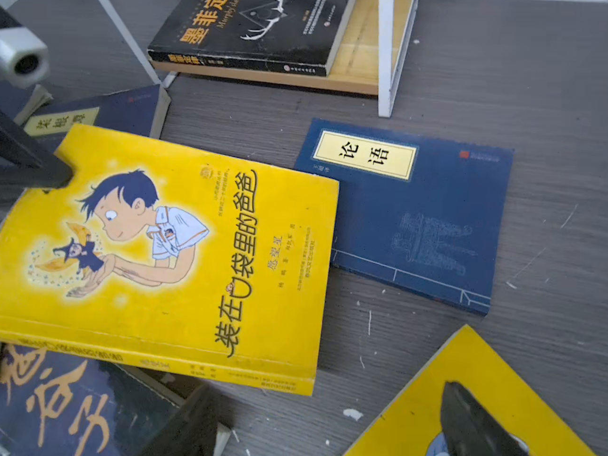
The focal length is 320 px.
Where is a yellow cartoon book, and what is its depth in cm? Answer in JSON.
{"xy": [162, 265], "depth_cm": 20.9}
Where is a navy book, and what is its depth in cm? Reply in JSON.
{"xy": [423, 190], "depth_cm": 26.8}
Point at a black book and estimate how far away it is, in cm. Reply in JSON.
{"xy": [244, 21], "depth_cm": 36.0}
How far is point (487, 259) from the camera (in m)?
0.237
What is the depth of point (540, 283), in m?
0.237
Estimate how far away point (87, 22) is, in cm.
51.2
